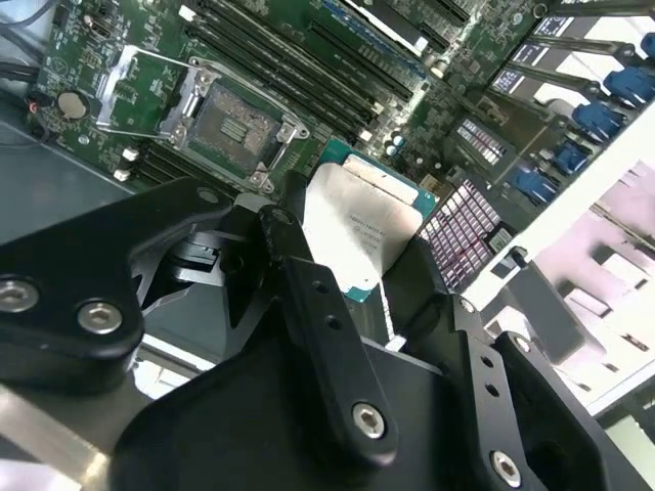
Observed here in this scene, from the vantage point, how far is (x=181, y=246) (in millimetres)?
102

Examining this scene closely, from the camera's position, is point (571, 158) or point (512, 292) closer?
point (571, 158)

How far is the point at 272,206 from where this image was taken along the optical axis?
0.120 metres

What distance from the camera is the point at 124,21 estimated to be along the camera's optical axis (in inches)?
11.25

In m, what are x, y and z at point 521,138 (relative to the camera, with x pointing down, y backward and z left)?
(-0.058, -0.226, -0.110)

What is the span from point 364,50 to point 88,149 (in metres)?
0.236

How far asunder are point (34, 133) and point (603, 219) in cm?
49.5

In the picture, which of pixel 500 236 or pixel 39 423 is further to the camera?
pixel 500 236

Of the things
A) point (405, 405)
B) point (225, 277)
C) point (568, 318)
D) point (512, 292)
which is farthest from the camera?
point (512, 292)

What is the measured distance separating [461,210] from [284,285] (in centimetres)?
22.6

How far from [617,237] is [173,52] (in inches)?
16.59

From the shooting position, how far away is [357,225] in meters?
0.148

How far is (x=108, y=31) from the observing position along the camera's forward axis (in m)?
0.278

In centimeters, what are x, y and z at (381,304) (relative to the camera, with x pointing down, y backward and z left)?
(4.9, -32.0, -4.3)

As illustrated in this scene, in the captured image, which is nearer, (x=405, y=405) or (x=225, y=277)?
(x=405, y=405)

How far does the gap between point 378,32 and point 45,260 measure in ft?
0.695

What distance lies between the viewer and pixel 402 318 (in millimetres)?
136

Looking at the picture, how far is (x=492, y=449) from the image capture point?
0.228 feet

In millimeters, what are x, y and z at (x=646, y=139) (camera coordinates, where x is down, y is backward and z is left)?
(-45, -173, -138)

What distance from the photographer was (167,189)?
10.2 cm

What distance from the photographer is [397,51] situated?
258 mm

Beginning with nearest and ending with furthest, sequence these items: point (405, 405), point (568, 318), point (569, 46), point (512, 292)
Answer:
1. point (405, 405)
2. point (569, 46)
3. point (568, 318)
4. point (512, 292)

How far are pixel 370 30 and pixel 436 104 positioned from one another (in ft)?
0.320
